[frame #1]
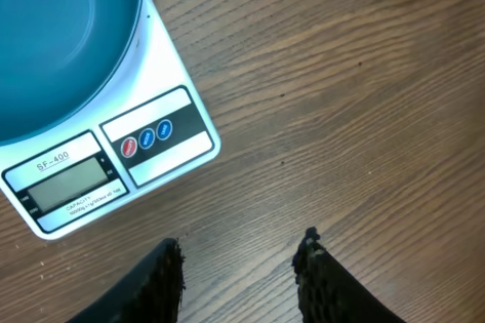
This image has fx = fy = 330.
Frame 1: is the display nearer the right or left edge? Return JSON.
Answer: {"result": "left"}
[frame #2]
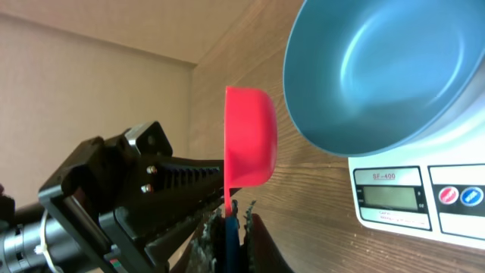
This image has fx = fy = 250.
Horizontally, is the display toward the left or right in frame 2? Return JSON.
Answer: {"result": "right"}
